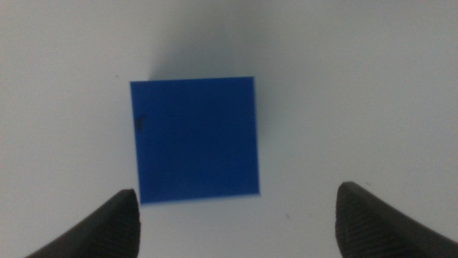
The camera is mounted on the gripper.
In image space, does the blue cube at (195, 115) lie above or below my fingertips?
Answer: The blue cube at (195, 115) appears above the fingertips in the shot.
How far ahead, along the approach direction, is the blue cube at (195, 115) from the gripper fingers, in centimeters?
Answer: Approximately 2.9cm.
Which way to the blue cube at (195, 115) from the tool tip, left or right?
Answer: Hmm, left.
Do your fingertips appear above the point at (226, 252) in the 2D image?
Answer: Yes.
